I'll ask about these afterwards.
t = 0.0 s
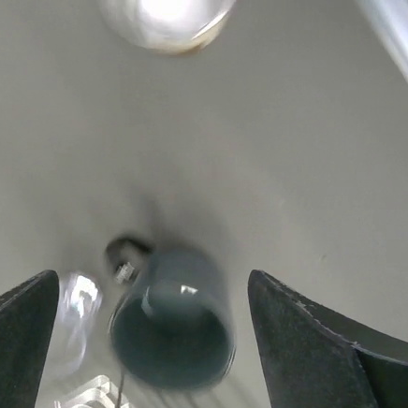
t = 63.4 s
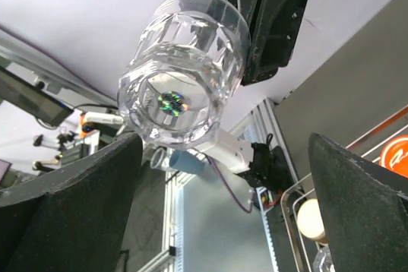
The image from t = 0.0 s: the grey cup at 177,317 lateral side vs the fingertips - right
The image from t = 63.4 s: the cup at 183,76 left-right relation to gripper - left
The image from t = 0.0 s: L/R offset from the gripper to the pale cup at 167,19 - 8 mm to the right
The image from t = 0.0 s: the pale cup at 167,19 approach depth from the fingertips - 209 mm
